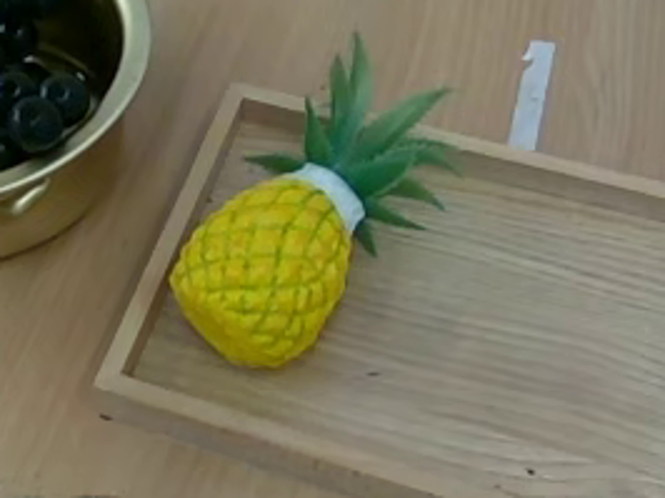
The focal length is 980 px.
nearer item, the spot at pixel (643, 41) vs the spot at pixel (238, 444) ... the spot at pixel (238, 444)
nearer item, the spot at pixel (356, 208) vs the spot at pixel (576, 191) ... the spot at pixel (356, 208)
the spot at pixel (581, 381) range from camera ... 38 cm
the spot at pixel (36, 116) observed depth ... 34 cm
